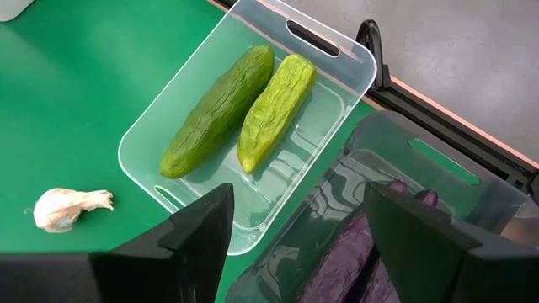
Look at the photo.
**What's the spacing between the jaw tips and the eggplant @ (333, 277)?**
The gap between the jaw tips and the eggplant @ (333, 277) is about 0.139m.

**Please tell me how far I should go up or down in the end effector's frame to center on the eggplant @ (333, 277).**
The up/down move of the end effector in its own frame that lines it up with the eggplant @ (333, 277) is 0.113m down.

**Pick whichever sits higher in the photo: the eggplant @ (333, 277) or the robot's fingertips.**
The robot's fingertips are higher in the photo.

